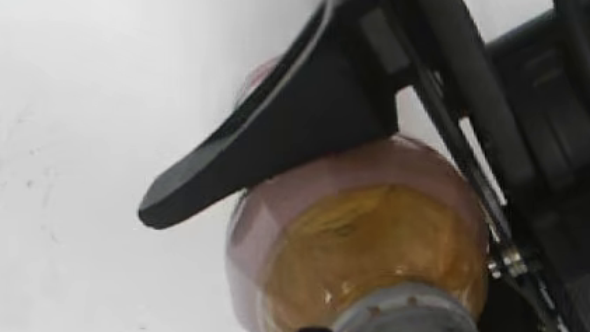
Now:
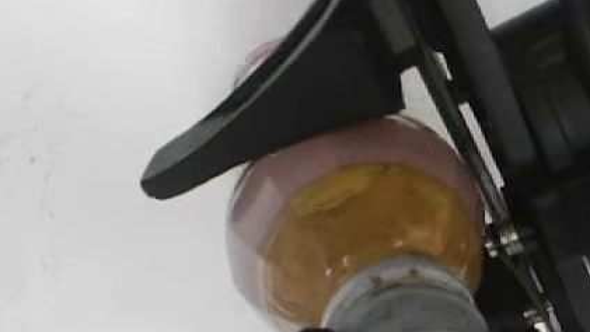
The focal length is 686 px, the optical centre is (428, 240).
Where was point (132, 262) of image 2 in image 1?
[133, 283]
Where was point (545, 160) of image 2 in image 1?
[546, 179]
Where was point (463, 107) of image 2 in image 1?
[462, 122]
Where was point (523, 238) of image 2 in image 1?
[527, 259]
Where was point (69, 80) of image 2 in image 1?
[65, 102]
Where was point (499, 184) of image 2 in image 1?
[502, 202]
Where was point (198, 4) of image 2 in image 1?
[193, 23]
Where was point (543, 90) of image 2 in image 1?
[538, 108]
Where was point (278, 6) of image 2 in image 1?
[274, 22]
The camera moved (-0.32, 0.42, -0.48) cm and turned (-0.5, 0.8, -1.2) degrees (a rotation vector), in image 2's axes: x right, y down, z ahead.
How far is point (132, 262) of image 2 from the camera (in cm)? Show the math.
Same point in image 1: (133, 283)
Lens distortion: small
Without the rotation = (133, 283) rotated by (0.5, -0.8, 1.2) degrees = (121, 271)
Parallax in x = 121 - 132 = -11 px
Pixels from centre = 121 - 428 = -307 px
Depth = (focal length × move right - pixels from centre × move ahead) / parallax = (686 × (-0.32) - (-307) × (-0.48)) / (-11) = (-219.52 - 147.36) / (-11) = -366.88 / (-11) = 33.4 cm
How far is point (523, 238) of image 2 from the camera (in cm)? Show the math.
Same point in image 1: (527, 259)
Lens distortion: small
Without the rotation = (527, 259) rotated by (0.5, -0.8, 1.2) degrees = (517, 255)
Parallax in y = 255 - 238 = 17 px
Pixels from centre = 255 - 240 = 15 px
Depth = (focal length × move down - pixels from centre × move ahead) / parallax = (686 × 0.42 - 15 × (-0.48)) / 17 = (288.12 - (-7.2)) / 17 = 295.32 / 17 = 17.4 cm
